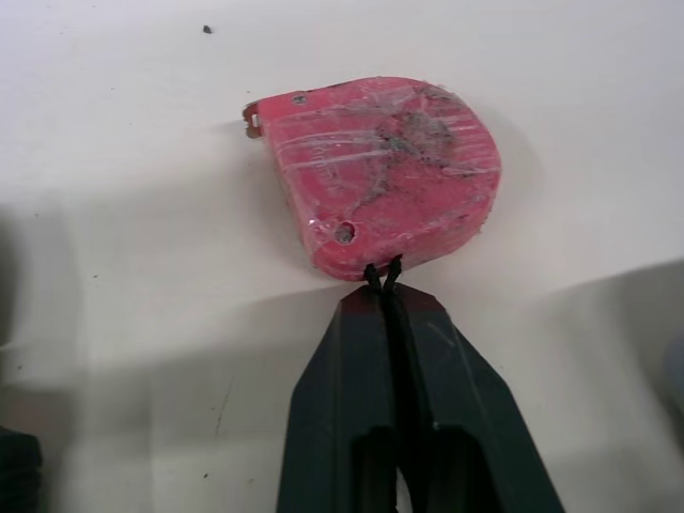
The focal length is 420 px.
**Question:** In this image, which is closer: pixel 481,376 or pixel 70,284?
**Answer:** Pixel 481,376

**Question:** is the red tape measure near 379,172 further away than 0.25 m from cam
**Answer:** No

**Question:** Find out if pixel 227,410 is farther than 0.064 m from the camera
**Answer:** Yes

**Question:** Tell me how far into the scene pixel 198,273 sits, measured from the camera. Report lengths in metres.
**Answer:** Approximately 0.103 m

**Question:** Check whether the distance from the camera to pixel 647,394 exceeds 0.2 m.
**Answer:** No

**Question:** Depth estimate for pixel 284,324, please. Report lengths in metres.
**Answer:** Approximately 0.097 m

